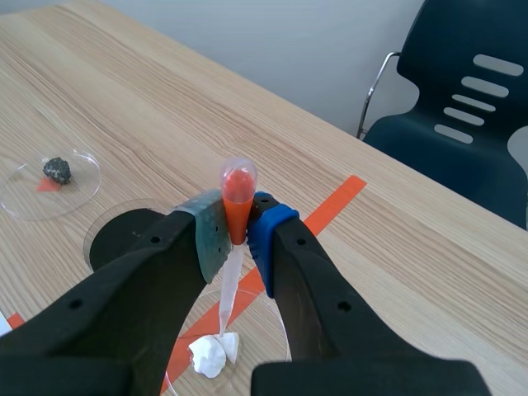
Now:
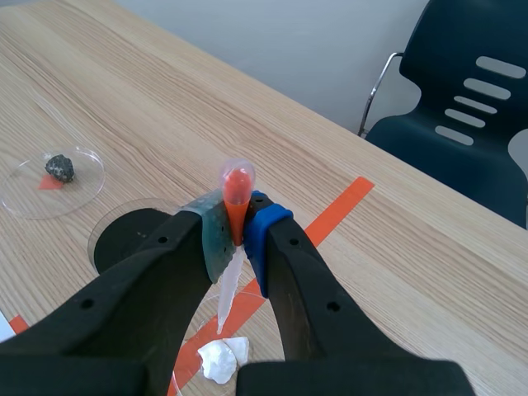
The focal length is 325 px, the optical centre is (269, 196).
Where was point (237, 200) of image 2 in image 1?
moved
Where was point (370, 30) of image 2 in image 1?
[367, 31]
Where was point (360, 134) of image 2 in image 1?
[359, 133]
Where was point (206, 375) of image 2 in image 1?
[197, 369]
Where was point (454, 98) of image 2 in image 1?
[453, 97]
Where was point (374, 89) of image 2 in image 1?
[372, 89]
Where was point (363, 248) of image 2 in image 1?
[354, 246]
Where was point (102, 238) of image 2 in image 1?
[98, 237]
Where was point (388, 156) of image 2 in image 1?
[381, 155]
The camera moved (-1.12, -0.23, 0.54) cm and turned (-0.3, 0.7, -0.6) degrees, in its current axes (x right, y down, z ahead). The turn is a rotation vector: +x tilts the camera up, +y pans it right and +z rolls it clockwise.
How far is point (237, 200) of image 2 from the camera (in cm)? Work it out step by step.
In image 1: it moved, so can't triangulate
Depth by eye ≈ 10.1 cm
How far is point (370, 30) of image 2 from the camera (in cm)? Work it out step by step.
In image 1: (367, 31)
Lens distortion: small
Without the rotation = (367, 31) rotated by (0.3, -0.7, 0.6) degrees = (365, 30)
Disparity in x = 365 − 370 = -5 px, too small to triangulate
Depth by eye ≈ 84.9 cm
